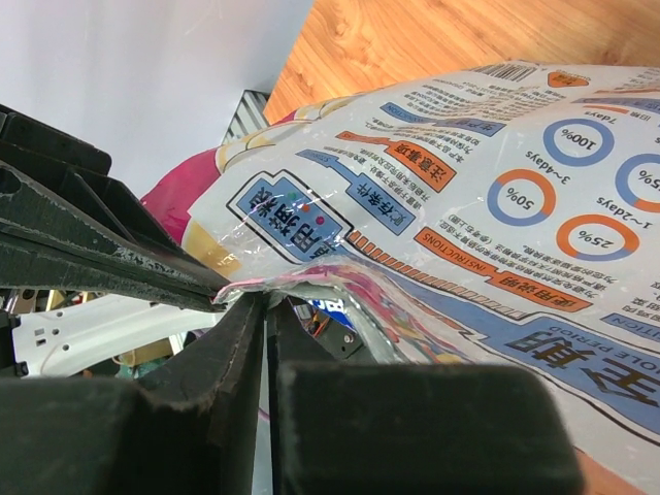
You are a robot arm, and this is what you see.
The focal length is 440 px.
I'd like the distance from the camera to pixel (195, 229).
1: 19.9 centimetres 2: 41.6 centimetres
1
Which is farther from the spot the photo was taken from, pixel (406, 281) or pixel (572, 460)?
1: pixel (572, 460) 2: pixel (406, 281)
2
hey which is further back, pixel (188, 263) or pixel (550, 147)
1: pixel (188, 263) 2: pixel (550, 147)
2
What's the spatial distance between pixel (572, 460) and pixel (188, 263)?
1: 24.8 centimetres 2: 14.3 centimetres
2
